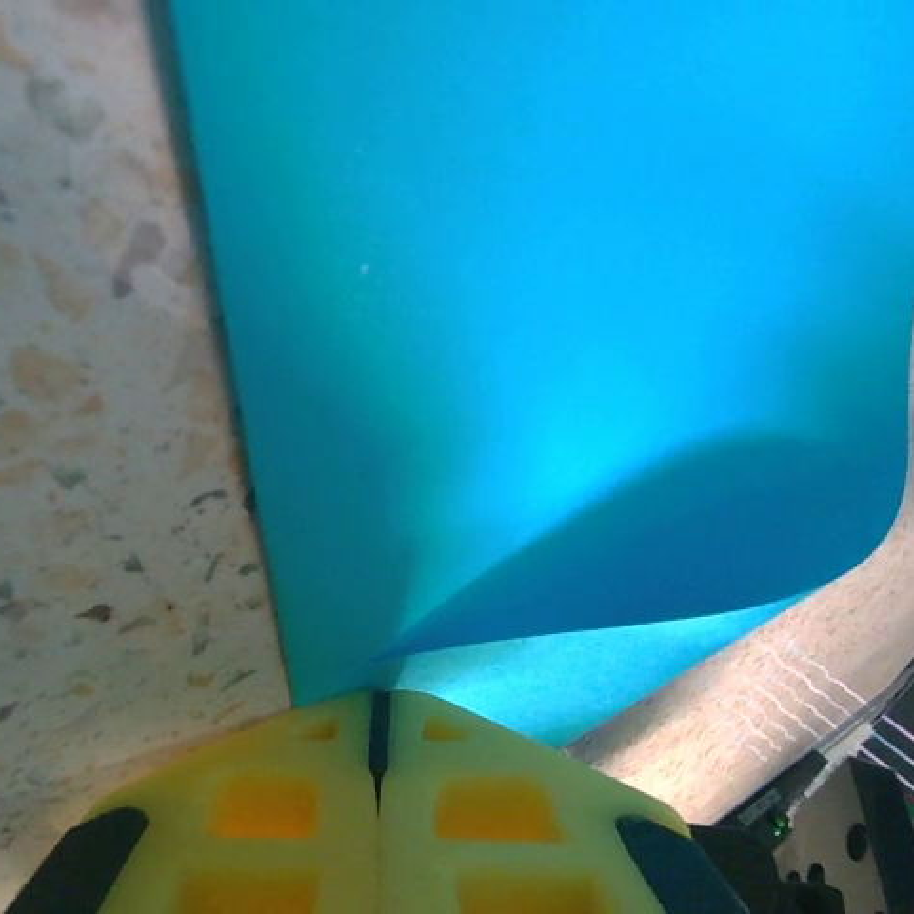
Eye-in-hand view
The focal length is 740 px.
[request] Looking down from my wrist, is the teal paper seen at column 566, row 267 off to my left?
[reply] No.
